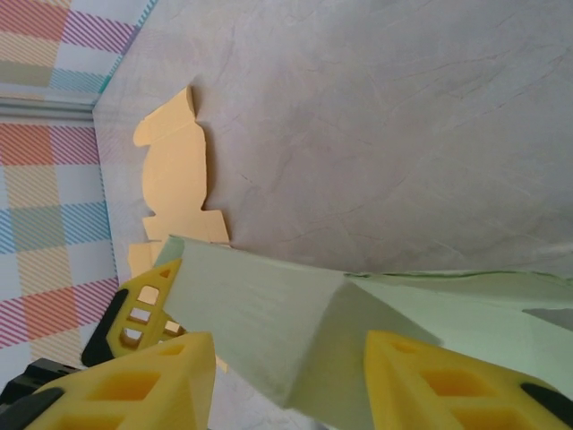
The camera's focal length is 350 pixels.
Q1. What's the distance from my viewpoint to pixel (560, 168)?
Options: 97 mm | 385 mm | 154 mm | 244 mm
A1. 154 mm

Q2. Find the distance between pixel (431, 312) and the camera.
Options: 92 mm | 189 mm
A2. 189 mm

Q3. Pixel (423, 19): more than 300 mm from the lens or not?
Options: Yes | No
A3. No

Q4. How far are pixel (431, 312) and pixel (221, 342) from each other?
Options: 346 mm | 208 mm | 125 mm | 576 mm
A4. 125 mm

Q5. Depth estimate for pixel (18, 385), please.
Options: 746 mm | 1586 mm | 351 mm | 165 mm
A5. 165 mm

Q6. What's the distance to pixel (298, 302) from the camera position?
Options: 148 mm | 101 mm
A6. 101 mm

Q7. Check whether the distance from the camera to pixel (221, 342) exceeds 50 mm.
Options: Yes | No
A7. Yes

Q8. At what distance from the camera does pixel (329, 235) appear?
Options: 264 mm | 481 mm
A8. 264 mm

